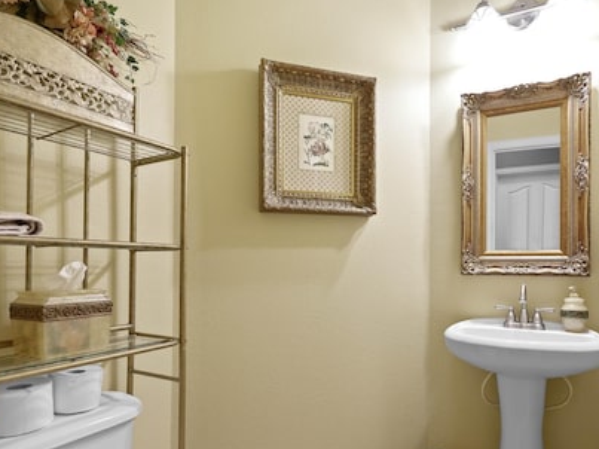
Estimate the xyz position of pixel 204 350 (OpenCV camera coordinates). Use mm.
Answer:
(-356, 492, 1623)

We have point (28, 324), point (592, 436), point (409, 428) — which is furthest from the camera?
point (409, 428)

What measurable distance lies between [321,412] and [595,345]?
1097mm

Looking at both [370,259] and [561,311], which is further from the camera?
[370,259]

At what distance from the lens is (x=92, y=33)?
54.3 inches

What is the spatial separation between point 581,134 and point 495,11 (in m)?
0.66

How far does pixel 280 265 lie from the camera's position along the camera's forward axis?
5.61 feet

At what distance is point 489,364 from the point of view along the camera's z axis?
1.30 metres

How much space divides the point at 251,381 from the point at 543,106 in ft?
5.49

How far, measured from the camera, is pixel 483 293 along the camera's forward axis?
5.60 ft

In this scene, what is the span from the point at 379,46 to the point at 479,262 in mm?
1074

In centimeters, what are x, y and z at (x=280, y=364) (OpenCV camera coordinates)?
(-7, 59, 169)

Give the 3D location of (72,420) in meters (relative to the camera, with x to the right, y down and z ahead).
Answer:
(-0.59, 0.52, 1.14)

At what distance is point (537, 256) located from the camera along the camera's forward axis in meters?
1.59

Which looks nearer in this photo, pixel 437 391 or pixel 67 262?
pixel 67 262

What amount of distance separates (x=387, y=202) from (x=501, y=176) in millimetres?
522

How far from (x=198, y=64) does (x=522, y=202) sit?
4.70 feet

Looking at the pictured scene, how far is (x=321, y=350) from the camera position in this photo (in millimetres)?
1723

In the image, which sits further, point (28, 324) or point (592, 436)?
point (592, 436)

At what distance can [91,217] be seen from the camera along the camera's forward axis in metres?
1.48

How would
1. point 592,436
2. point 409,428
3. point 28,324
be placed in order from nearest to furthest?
point 28,324
point 592,436
point 409,428

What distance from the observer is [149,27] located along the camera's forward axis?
1641 millimetres

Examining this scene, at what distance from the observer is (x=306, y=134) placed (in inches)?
70.1
